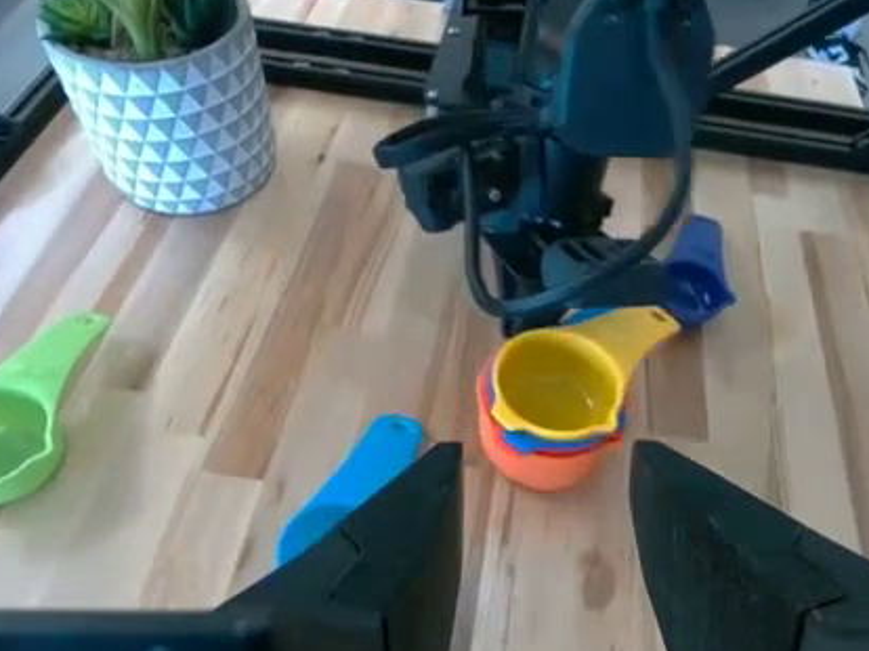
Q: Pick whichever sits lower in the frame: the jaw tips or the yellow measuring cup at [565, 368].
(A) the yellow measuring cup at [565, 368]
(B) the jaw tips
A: (B)
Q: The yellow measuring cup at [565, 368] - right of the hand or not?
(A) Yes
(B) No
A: (A)
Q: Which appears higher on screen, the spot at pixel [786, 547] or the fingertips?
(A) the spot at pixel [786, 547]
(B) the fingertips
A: (B)
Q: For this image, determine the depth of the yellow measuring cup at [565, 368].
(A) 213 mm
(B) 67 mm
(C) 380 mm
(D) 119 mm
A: (C)
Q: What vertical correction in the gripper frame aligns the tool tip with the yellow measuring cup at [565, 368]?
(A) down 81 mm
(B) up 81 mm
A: (A)
